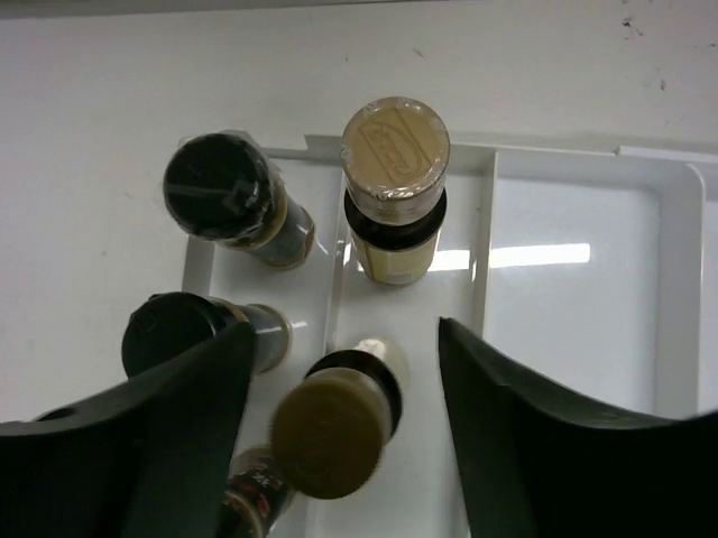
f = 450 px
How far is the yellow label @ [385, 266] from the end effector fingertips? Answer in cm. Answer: 4.6
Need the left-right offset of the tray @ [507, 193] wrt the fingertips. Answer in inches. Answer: right 3.6
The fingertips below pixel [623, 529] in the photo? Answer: no
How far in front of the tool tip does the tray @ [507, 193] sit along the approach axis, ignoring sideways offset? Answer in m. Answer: 0.120
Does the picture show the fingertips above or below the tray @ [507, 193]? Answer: below
